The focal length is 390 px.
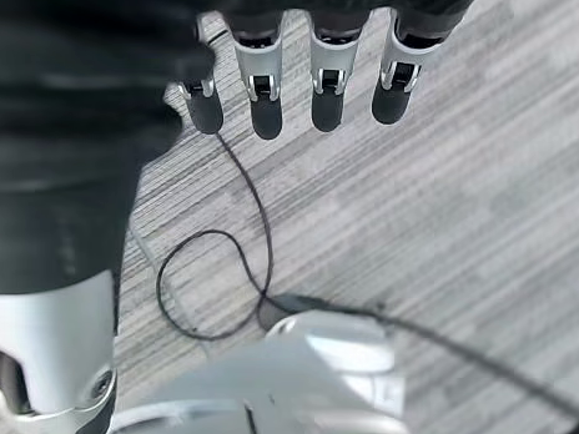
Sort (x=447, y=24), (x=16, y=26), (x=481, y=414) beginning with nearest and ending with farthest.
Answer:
(x=16, y=26), (x=447, y=24), (x=481, y=414)

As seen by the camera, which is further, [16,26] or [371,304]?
[371,304]

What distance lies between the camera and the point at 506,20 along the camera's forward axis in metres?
0.623

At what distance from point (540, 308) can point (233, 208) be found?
460 millimetres

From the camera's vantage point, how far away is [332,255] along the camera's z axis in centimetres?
59.4

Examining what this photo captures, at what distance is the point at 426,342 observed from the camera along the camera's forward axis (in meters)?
0.585

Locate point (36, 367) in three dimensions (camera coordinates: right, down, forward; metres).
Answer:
(-0.041, 0.025, 0.061)

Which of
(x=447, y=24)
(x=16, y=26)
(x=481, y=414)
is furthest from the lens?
(x=481, y=414)

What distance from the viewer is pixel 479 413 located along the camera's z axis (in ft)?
1.916

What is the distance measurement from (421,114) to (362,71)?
0.110 m

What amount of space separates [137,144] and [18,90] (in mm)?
17

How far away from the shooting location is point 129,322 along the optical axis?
1.941 ft

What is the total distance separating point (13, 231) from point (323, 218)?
55.6cm

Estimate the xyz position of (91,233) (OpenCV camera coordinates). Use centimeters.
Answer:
(-3.0, 0.3, 5.7)

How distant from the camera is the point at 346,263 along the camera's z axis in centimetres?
59.3

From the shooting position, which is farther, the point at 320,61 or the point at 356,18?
the point at 320,61

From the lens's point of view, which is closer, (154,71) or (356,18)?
(154,71)

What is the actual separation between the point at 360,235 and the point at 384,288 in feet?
0.281

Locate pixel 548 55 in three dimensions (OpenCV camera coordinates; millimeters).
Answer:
(382, -240, 619)

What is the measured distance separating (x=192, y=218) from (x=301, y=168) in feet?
0.606

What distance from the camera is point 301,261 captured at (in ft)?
1.948

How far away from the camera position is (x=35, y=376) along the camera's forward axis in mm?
62

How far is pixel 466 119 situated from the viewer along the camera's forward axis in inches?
24.05
